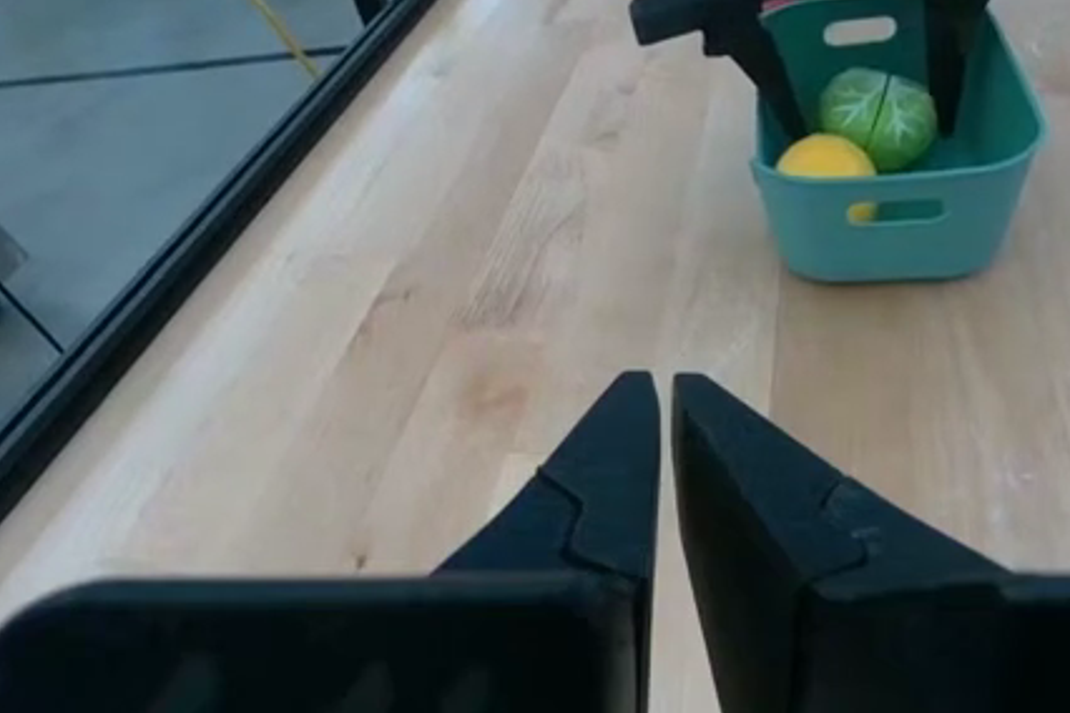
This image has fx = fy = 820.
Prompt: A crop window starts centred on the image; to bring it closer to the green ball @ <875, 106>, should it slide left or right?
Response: right

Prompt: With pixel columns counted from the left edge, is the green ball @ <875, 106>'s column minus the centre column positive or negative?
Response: positive

